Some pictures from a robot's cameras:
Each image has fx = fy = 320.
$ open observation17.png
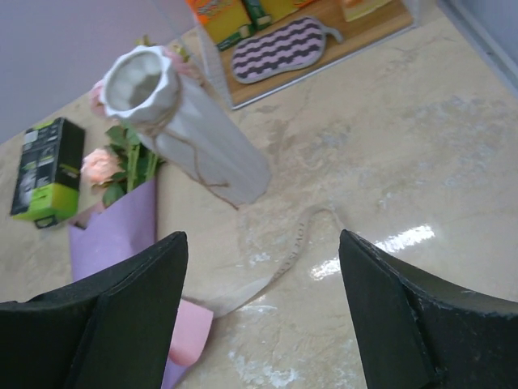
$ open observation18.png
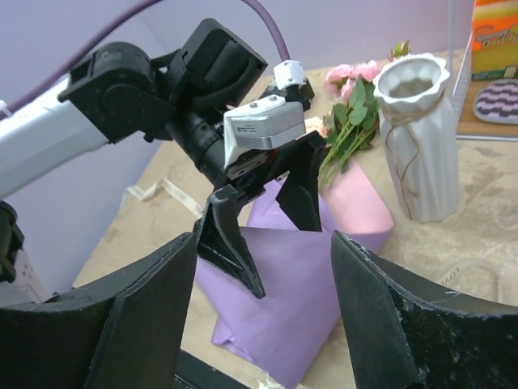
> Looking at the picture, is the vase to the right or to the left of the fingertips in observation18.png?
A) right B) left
A)
